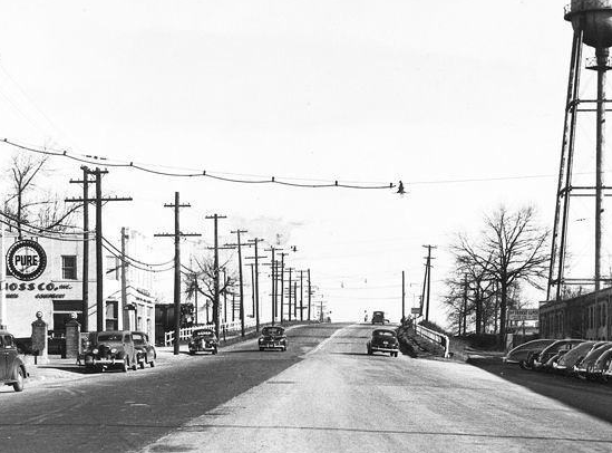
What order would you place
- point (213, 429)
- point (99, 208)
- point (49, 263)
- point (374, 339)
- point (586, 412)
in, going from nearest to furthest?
1. point (213, 429)
2. point (586, 412)
3. point (99, 208)
4. point (374, 339)
5. point (49, 263)

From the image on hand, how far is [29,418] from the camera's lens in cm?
2082

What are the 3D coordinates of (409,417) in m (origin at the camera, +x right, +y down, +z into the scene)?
(1.86, 3.43, 20.21)

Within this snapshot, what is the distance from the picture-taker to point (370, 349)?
65.8 m

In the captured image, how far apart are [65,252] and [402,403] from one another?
5805 cm

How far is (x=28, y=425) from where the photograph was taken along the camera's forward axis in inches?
762

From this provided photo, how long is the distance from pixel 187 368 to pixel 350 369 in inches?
282

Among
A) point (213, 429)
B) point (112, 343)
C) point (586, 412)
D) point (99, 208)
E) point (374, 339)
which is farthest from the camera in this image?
point (374, 339)

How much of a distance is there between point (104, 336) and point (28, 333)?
65.2ft

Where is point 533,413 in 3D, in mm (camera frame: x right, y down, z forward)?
(4384, 3600, 21692)

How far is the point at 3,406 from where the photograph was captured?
24.6 metres

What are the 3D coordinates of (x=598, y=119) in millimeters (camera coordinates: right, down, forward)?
(15901, -5792, 61623)

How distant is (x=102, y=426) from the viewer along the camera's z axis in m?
18.9

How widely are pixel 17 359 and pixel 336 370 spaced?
1251cm

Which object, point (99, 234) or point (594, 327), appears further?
point (594, 327)

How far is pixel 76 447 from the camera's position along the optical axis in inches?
618

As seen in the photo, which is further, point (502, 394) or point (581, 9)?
point (581, 9)

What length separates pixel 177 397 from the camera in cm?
2643

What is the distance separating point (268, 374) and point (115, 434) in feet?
68.2

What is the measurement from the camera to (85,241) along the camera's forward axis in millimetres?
54232

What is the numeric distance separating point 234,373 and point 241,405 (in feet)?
53.1

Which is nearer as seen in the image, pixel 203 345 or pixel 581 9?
pixel 581 9

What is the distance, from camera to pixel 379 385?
102ft
